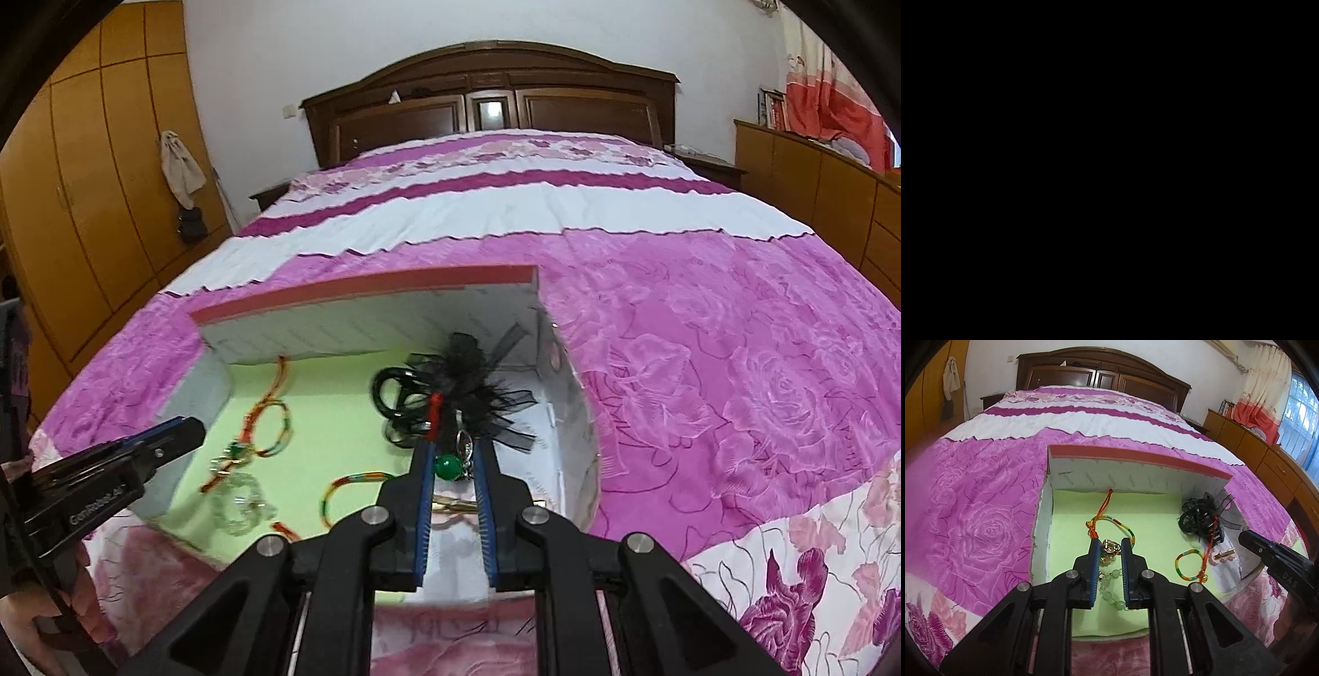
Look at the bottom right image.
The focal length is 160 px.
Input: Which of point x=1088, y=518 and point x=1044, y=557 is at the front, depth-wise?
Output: point x=1044, y=557
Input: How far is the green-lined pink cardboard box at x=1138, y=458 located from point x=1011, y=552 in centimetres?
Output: 17.2 centimetres
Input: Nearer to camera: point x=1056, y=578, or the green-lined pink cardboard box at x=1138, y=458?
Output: point x=1056, y=578
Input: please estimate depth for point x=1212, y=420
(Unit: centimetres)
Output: 163.2 centimetres
